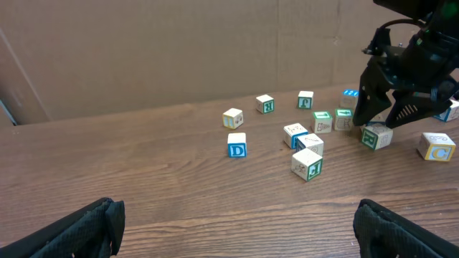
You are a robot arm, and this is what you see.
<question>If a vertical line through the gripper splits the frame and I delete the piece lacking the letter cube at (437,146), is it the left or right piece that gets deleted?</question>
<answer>left</answer>
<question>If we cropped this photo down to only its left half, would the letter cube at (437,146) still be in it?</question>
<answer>no</answer>
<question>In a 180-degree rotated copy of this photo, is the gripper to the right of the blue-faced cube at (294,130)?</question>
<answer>yes</answer>
